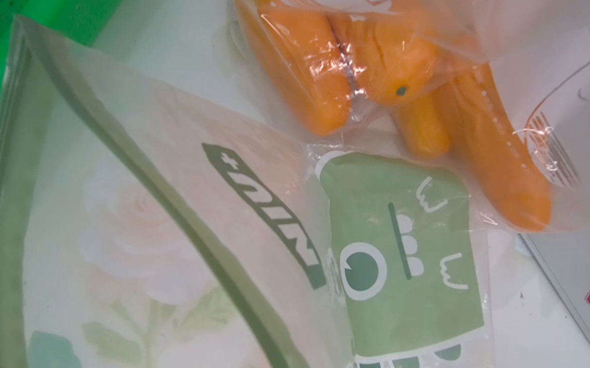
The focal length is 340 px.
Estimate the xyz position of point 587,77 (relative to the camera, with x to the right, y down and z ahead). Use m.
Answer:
(0.162, -0.054, 0.188)

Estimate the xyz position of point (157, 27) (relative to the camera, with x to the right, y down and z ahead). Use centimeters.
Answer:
(-11.0, -11.5, 30.6)

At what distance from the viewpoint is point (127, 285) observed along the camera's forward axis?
0.260 m

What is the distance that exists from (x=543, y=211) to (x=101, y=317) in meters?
0.335

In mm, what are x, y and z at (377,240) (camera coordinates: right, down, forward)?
(64, 42, 255)

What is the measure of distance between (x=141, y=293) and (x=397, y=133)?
254 mm

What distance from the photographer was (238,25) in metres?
0.321

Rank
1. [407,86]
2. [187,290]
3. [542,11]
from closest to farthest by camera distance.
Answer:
1. [542,11]
2. [407,86]
3. [187,290]

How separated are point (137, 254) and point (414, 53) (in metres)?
0.239

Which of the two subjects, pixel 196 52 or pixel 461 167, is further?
pixel 196 52

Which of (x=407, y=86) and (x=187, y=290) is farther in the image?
(x=187, y=290)

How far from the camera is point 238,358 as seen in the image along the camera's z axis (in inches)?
10.28

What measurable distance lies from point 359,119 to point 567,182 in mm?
148

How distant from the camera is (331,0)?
0.623 feet

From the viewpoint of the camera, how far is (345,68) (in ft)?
0.804

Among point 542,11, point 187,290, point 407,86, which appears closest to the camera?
point 542,11

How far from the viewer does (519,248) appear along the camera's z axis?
33.4cm

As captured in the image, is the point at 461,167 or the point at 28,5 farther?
the point at 461,167

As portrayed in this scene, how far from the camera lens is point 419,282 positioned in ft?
0.835

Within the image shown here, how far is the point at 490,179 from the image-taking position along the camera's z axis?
25.5 centimetres

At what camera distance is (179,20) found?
311 mm

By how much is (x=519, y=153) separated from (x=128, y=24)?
1.011 feet

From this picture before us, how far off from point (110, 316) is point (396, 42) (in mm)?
268
